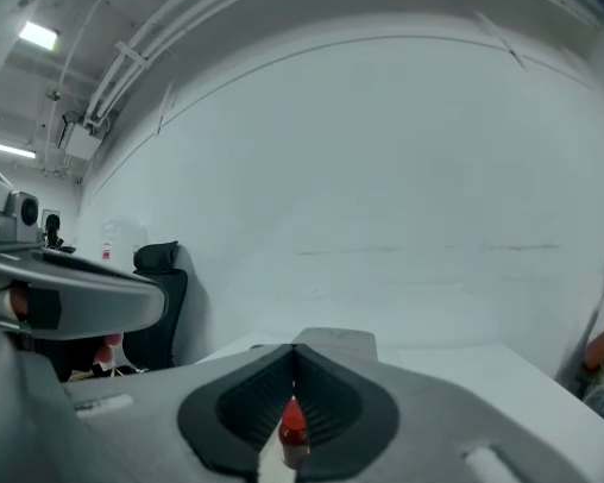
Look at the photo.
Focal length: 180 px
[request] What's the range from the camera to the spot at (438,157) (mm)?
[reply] 488 mm.
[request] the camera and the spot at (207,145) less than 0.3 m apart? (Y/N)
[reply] N.
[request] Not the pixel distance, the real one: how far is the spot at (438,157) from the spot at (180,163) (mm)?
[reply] 1249 mm.
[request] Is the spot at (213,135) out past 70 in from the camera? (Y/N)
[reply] N.
